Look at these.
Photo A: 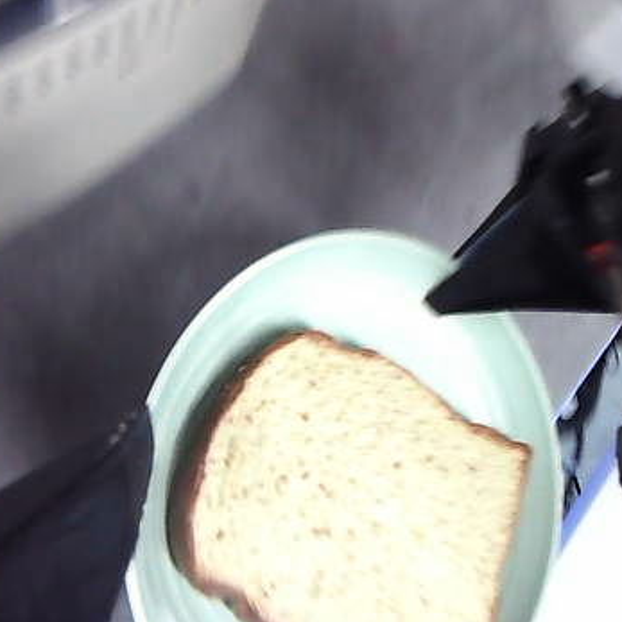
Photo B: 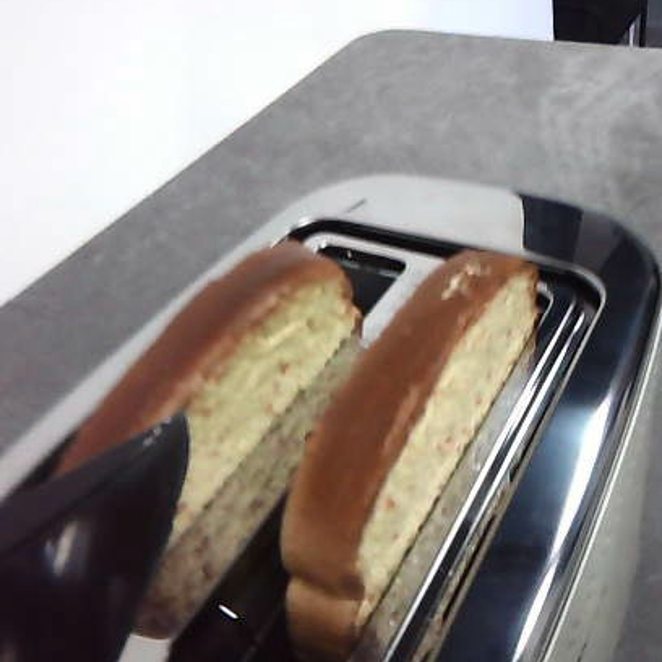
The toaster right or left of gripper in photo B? right
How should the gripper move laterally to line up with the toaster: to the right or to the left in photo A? left
